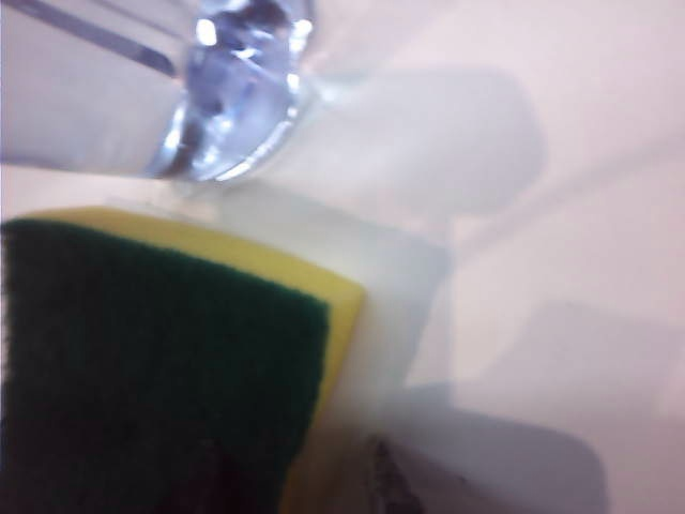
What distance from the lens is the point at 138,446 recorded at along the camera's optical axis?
3.39 inches

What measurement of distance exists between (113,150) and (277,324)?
0.044 meters

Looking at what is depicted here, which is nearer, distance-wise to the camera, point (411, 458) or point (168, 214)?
point (411, 458)

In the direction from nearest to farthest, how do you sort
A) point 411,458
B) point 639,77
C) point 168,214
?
point 639,77 < point 411,458 < point 168,214

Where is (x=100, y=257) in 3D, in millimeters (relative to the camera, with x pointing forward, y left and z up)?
(86, 43, 0)

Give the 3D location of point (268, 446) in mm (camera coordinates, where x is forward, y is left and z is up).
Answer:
(82, 14, -32)

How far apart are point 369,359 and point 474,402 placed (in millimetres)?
22

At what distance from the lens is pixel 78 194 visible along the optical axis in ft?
0.423

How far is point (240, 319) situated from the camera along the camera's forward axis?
0.083 meters

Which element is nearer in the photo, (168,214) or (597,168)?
(597,168)

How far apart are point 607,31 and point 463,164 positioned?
0.097 ft

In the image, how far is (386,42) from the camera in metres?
0.092

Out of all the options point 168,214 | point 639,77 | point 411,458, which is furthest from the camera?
point 168,214

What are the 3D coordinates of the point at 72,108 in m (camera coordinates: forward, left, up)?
(0.077, 0.044, 0.023)

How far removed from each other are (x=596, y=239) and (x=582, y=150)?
0.048 ft

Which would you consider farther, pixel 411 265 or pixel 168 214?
pixel 168 214

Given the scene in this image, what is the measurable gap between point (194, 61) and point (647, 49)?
75mm

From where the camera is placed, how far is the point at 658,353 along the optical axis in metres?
0.077

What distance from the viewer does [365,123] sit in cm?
9.5

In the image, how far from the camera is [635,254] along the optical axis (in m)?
0.078

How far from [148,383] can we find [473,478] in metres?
0.062

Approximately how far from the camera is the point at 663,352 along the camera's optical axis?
0.077 metres

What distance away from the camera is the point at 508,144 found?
0.276 feet
